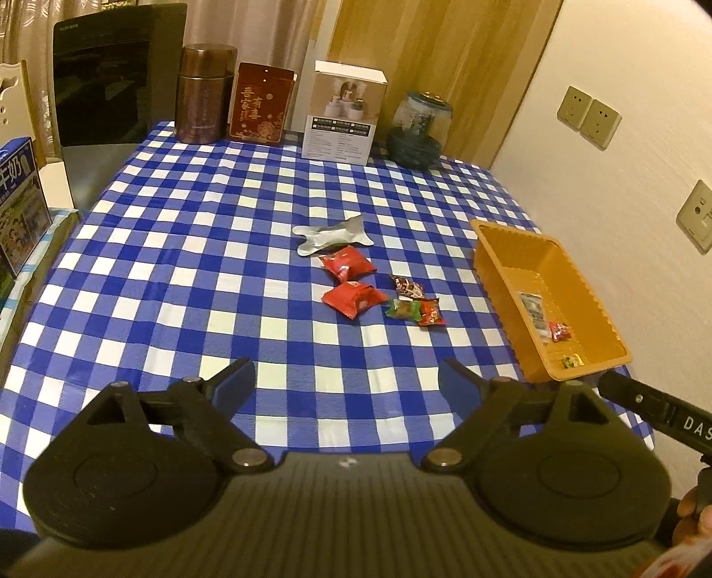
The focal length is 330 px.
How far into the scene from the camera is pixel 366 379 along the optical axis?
321 millimetres

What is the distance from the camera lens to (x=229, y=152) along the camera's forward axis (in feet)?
1.853

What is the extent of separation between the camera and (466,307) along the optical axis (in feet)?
1.395

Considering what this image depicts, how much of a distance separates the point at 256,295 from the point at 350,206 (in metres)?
0.242

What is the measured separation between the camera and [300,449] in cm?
25.2

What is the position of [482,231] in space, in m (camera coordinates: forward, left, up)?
(0.470, -0.206, 0.076)

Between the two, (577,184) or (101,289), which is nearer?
(101,289)

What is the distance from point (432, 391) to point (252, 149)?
0.537m

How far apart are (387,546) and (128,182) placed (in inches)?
22.24

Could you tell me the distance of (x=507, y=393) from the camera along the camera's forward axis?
86 mm

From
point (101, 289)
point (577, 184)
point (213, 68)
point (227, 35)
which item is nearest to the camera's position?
point (101, 289)

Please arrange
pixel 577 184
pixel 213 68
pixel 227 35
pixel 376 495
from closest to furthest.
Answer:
pixel 376 495
pixel 213 68
pixel 577 184
pixel 227 35

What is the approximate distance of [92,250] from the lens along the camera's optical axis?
1.070ft

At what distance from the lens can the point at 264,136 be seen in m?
0.602

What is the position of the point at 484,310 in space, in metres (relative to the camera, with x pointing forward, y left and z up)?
(0.431, -0.191, -0.040)

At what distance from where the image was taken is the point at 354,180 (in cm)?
59.3

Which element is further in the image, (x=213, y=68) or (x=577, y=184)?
(x=577, y=184)

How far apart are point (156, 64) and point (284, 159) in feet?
1.467

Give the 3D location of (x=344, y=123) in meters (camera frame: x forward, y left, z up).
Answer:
(0.573, 0.004, 0.295)

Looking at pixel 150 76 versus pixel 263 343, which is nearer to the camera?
pixel 263 343

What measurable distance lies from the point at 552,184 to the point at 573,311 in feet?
1.081

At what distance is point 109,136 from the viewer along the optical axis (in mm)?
658

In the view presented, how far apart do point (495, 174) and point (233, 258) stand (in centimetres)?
75.0
